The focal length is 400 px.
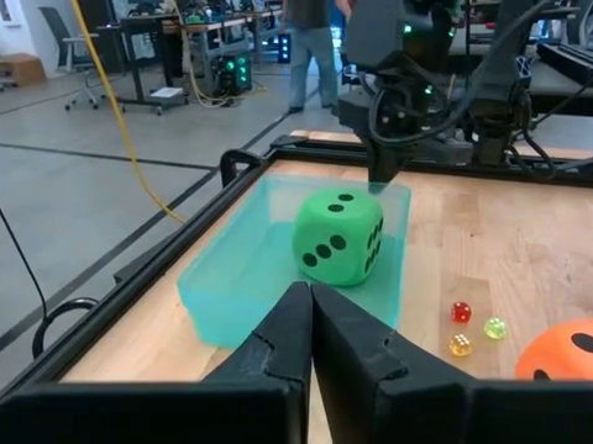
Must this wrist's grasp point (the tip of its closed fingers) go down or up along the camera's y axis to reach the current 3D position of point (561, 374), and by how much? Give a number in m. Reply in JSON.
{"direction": "down", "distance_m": 0.072}

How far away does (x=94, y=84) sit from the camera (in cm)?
493.9

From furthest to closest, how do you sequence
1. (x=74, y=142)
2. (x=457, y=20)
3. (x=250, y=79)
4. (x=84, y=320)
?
(x=250, y=79) → (x=74, y=142) → (x=457, y=20) → (x=84, y=320)

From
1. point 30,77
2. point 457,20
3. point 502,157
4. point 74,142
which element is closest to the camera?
point 457,20

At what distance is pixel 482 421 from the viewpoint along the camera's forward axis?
37 mm

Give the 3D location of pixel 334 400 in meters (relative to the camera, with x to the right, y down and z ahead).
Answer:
(0.007, 0.036, 0.081)

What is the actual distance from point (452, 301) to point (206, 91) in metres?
4.431

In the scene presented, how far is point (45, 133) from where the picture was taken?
363.6 centimetres

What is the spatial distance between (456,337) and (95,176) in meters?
2.880

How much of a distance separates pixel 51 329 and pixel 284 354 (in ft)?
5.067

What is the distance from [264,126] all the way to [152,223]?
1763 mm

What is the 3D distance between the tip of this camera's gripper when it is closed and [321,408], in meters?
0.228

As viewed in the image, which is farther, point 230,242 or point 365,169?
point 365,169

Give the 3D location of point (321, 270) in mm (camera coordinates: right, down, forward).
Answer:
(26, 52, 426)

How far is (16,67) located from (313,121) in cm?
412.2

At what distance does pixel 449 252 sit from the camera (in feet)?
1.583

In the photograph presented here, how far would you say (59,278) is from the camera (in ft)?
5.769

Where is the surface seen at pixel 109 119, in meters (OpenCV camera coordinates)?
(-1.926, -1.060, 3.991)

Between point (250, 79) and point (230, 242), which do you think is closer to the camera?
point (230, 242)

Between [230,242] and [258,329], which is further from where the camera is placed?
[230,242]

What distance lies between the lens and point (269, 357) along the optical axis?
0.213 feet

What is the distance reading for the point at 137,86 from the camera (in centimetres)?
420.9

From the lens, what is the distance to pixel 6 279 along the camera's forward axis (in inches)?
70.56

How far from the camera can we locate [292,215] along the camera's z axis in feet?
1.731

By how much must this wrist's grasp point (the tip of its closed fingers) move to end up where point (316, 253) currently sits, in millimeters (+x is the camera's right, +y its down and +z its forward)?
(17, 12, 308)

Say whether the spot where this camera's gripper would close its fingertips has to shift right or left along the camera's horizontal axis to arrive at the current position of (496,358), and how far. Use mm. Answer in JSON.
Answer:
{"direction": "right", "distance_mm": 165}

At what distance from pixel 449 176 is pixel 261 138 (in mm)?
2809
